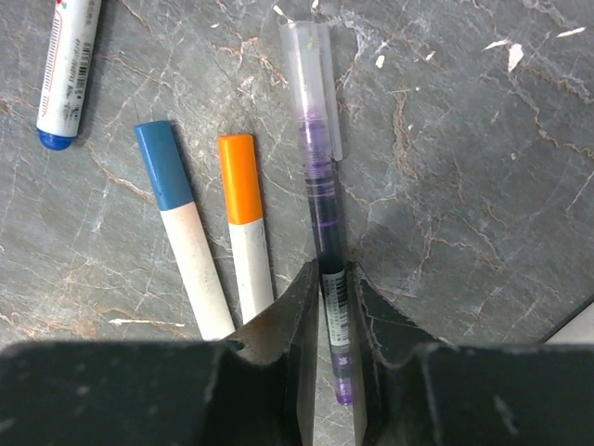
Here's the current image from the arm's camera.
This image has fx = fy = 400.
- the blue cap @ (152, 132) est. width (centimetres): 1.1
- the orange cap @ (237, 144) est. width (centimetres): 1.2
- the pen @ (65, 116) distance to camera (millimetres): 136
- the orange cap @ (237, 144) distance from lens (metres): 0.135
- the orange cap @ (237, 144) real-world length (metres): 0.030
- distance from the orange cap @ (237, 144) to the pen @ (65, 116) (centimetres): 6.0
